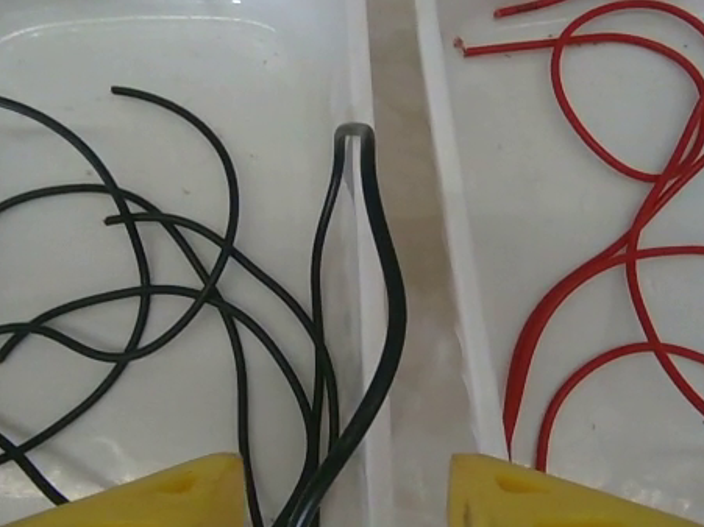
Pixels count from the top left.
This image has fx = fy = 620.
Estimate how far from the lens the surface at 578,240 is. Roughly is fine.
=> It's 9 inches away.
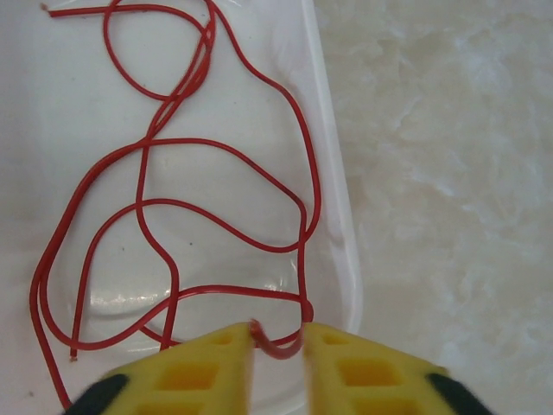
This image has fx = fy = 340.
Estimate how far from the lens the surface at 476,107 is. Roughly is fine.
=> It's 9 inches away.
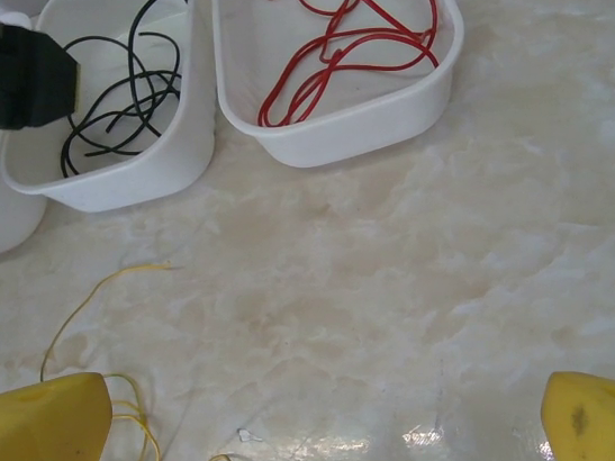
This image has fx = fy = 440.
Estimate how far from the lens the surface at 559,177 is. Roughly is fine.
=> It's 11 inches away.
